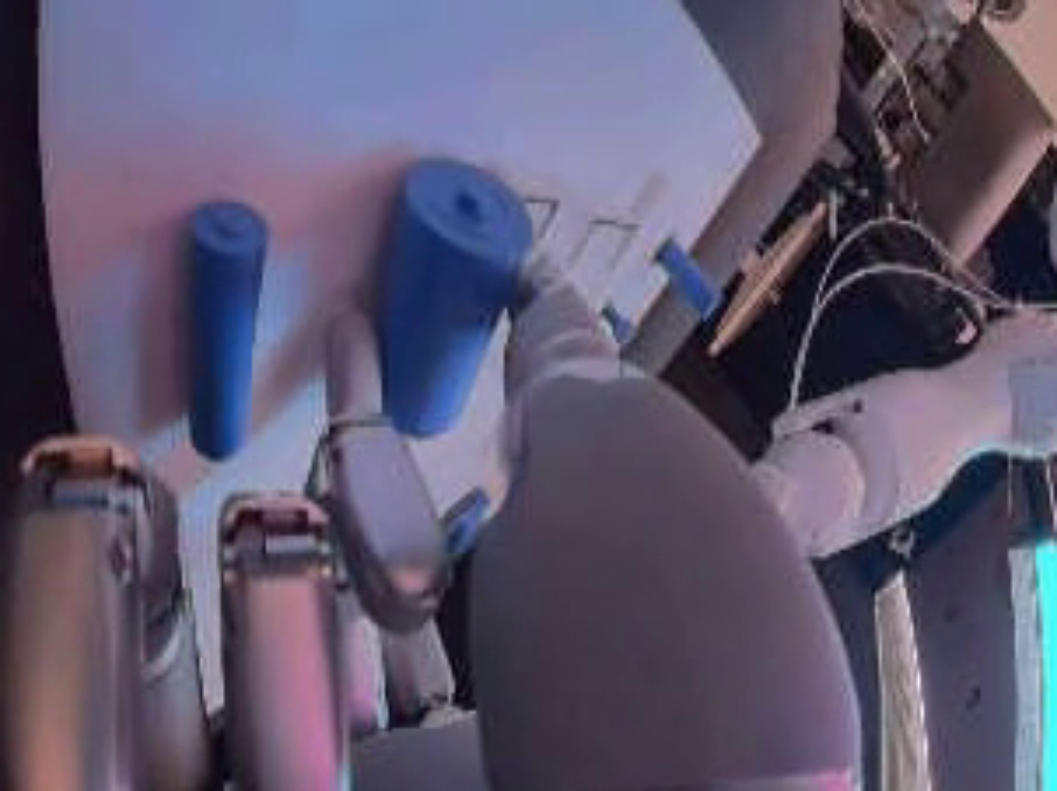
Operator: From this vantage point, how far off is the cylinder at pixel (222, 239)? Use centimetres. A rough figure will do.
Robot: The camera is 7 cm from the cylinder at pixel (222, 239).
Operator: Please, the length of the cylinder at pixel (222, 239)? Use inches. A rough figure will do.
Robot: Roughly 2 in.
